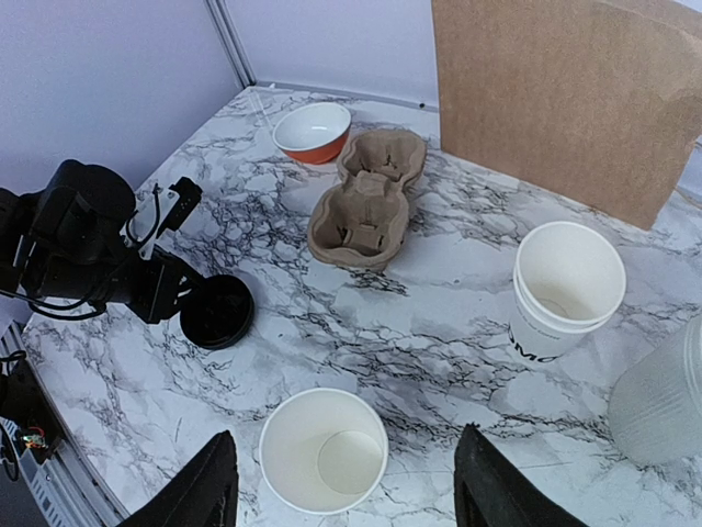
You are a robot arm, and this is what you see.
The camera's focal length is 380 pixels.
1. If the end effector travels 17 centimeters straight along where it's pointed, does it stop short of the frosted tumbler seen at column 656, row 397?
No.
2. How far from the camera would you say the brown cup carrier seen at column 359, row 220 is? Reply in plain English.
Depth: 44.9 centimeters.
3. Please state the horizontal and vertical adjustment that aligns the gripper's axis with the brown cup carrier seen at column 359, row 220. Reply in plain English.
Shift 2.1 centimeters to the right and 6.6 centimeters down.
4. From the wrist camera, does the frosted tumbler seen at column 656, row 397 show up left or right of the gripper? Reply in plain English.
Easy: right.
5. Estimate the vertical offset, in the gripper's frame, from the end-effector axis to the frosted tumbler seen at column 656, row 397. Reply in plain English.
The TCP, moving up or down in the gripper frame to center on the frosted tumbler seen at column 656, row 397, needs to go 9.1 centimeters down.
